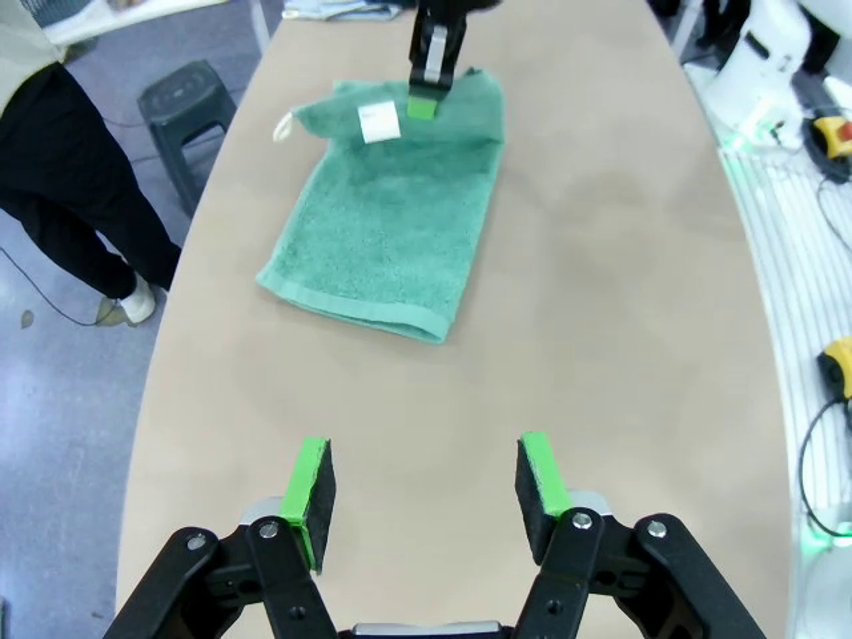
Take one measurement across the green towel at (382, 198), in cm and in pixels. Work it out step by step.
Real span ≈ 20.0 cm
Edge pixels: (355, 322), (407, 89)
Apparent span = √((407 − 355)² + (322 − 89)²) = 239 px
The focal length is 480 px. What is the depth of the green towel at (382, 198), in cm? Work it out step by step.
Distance from the camera = focal length × real span ÷ apparent span = 480 × 20.0 ÷ 239 = 40.2 cm
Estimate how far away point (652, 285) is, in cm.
41.8
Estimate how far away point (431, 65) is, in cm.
27.4
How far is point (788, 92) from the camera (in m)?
0.594
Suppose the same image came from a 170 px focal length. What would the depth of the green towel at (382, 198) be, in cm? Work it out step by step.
Distance from the camera = focal length × real span ÷ apparent span = 170 × 20.0 ÷ 239 = 14.2 cm
